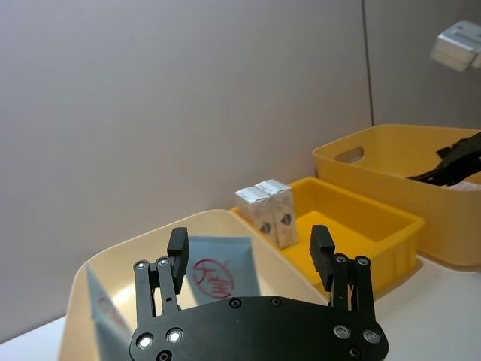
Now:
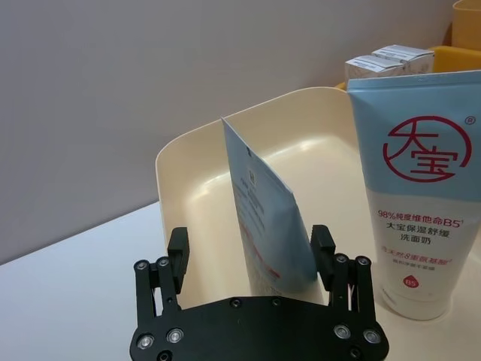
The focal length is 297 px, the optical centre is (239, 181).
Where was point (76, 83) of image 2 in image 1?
[15, 213]
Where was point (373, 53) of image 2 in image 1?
[255, 186]
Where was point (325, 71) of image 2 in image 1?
[225, 196]
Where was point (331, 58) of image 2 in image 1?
[228, 187]
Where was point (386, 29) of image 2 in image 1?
[268, 167]
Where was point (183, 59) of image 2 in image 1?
[106, 193]
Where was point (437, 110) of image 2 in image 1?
[211, 256]
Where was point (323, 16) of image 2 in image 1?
[217, 160]
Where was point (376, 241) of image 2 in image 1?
hidden
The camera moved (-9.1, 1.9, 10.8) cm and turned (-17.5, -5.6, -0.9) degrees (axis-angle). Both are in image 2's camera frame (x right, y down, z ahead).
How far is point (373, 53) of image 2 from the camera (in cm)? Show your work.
In image 1: (255, 186)
Lens distortion: small
Corrected for the turn = (255, 186) rotated by (17.5, 5.6, 0.9) degrees = (287, 93)
Shift in x = 287 - 373 = -86 px
Pixels from centre = 287 - 239 = 48 px
Depth = (focal length * move right - pixels from centre * move ahead) / shift = (297 * (-9.1) - 48 * 10.8) / (-86) = (-2702.7 - 518.4) / (-86) = -3221.1 / (-86) = 37.5 cm
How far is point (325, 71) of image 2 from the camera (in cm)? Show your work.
In image 1: (225, 196)
Lens distortion: small
Corrected for the turn = (225, 196) rotated by (17.5, 5.6, 0.9) degrees = (255, 104)
Shift in x = 255 - 325 = -70 px
Pixels from centre = 255 - 239 = 16 px
Depth = (focal length * move right - pixels from centre * move ahead) / shift = (297 * (-9.1) - 16 * 10.8) / (-70) = (-2702.7 - 172.8) / (-70) = -2875.5 / (-70) = 41.1 cm
